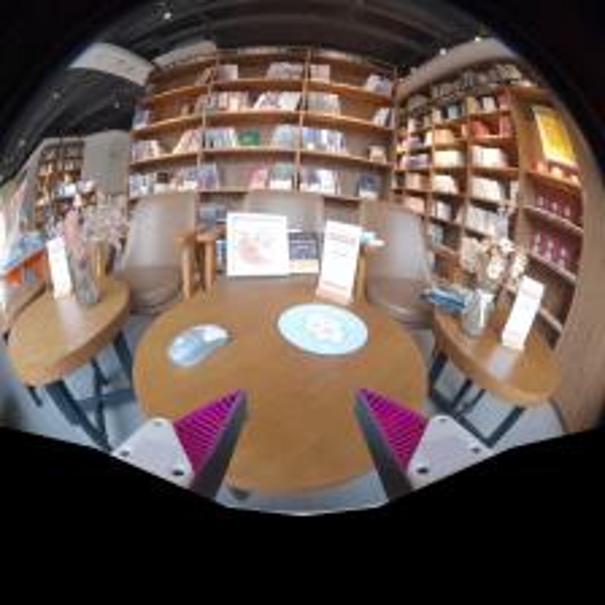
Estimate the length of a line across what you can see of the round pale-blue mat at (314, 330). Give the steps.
Physical size ≈ 19.6 cm
Endpoints: (279, 330), (365, 330)
Size in pixels = 365 − 279 = 86 px
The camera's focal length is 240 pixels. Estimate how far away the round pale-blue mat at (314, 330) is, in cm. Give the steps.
Distance = focal length × physical size / size in pixels = 240 × 19.6 / 86 = 54.7 cm
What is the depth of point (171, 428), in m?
0.087
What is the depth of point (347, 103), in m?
1.748
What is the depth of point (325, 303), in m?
0.636
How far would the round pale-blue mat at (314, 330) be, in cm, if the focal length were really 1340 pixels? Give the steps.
Distance = focal length × physical size / size in pixels = 1340 × 19.6 / 86 = 305.4 cm
